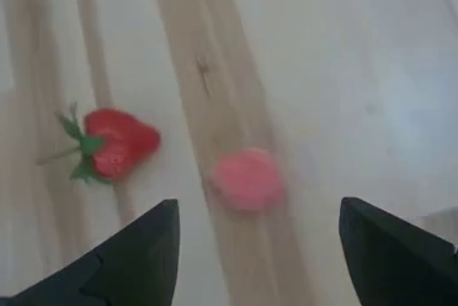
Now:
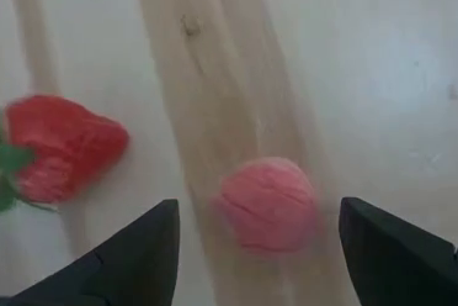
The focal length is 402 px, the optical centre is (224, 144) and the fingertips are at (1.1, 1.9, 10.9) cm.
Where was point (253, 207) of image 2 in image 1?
[240, 181]
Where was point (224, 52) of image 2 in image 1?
[224, 83]
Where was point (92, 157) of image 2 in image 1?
[138, 148]
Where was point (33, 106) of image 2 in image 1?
[105, 112]
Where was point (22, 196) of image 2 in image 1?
[95, 171]
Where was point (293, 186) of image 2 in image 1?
[266, 167]
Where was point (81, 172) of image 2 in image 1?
[131, 157]
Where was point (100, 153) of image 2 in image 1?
[143, 146]
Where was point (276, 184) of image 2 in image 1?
[255, 166]
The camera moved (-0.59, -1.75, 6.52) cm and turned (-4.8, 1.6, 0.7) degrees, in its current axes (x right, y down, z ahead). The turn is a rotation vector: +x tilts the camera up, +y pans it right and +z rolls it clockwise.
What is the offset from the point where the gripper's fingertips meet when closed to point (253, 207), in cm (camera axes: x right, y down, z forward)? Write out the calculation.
Match in image 1: (240, 181)
Lens distortion: small
With the camera's turn undone = (240, 181) rotated by (4.8, -1.6, -0.7) degrees = (229, 147)
Parallax in y = 147 - 207 = -60 px
Pixels from centre = 147 - 144 = 3 px
Depth = (focal length * move down - pixels from centre * move ahead) / parallax = (402 * (-1.75) - 3 * 6.52) / (-60) = (-703.5 - 19.56) / (-60) = -723.06 / (-60) = 12.1 cm
Right of the camera = (x - centre x) * depth / focal length = (253 - 224) * 12.1 / 402 = 0.9 cm
Down from the camera = (y - centre y) * depth / focal length = (207 - 144) * 12.1 / 402 = 1.9 cm
Offset = (right, down, depth) - fingertips = (0.9, 1.9, 12.1) - (1.1, 1.9, 10.9) = (-0.2, 0.0, 1.2) cm
Between the fingers? maybe
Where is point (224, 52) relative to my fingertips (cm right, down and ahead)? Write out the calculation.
Match in image 1: (224, 83)
Lens distortion: small
With the camera's turn undone = (224, 83) rotated by (4.8, -1.6, -0.7) degrees = (212, 48)
Parallax in x = 212 - 224 = -12 px
Pixels from centre = 212 - 224 = -12 px
Depth = (focal length * move right - pixels from centre * move ahead) / parallax = (402 * (-0.59) - (-12) * 6.52) / (-12) = (-237.18 - (-78.24)) / (-12) = -158.94 / (-12) = 13.2 cm
Right of the camera = (x - centre x) * depth / focal length = (224 - 224) * 13.2 / 402 = 0.0 cm
Down from the camera = (y - centre y) * depth / focal length = (52 - 144) * 13.2 / 402 = -3.0 cm
Offset = (right, down, depth) - fingertips = (0.0, -3.0, 13.2) - (1.1, 1.9, 10.9) = (-1.1, -4.9, 2.3) cm
Between the fingers? no
